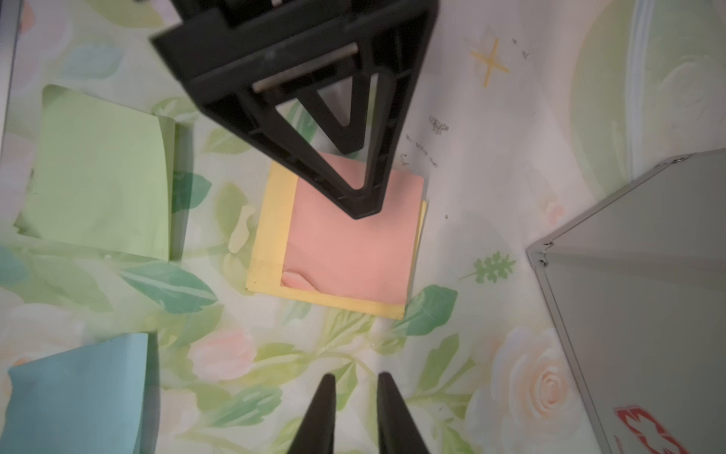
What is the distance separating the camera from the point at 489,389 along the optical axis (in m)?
0.199

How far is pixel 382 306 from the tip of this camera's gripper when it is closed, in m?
0.071

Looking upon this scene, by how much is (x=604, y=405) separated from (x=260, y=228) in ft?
0.948

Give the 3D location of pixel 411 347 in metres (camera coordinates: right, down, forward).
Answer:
(0.040, 0.075, 0.185)

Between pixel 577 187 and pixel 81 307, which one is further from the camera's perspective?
pixel 577 187

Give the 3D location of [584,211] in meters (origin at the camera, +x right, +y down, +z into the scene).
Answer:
(0.186, -0.020, 0.207)

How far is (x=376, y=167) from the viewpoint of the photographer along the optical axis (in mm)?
109

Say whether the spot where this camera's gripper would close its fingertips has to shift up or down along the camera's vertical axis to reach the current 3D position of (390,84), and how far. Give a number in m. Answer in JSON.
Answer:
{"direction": "up", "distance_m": 0.096}

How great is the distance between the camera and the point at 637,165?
21.7 cm

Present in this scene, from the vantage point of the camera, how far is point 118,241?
0.148m

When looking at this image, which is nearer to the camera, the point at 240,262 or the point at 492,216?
the point at 240,262

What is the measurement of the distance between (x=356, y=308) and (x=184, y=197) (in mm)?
123

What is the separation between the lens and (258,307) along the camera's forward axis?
0.164m

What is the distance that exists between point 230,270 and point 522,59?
0.832 ft

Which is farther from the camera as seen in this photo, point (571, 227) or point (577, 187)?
point (577, 187)

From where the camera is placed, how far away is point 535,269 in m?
0.200

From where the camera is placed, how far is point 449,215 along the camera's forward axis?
0.186 metres

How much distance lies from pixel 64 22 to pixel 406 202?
0.214 metres

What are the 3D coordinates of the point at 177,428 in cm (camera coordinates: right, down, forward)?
(-11.2, 11.2, 15.9)

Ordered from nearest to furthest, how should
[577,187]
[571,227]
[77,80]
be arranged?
[77,80], [571,227], [577,187]

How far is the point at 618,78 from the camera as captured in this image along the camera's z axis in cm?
21.0

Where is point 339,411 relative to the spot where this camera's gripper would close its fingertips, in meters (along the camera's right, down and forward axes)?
(-0.013, 0.062, 0.082)

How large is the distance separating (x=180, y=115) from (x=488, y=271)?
0.230m

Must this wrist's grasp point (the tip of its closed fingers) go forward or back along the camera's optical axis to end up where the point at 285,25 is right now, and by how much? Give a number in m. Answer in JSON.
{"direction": "back", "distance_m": 0.033}

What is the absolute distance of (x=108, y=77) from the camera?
0.145 meters

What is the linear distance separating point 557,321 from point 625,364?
4.3cm

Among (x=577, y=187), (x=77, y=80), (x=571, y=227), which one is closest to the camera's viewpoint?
(x=77, y=80)
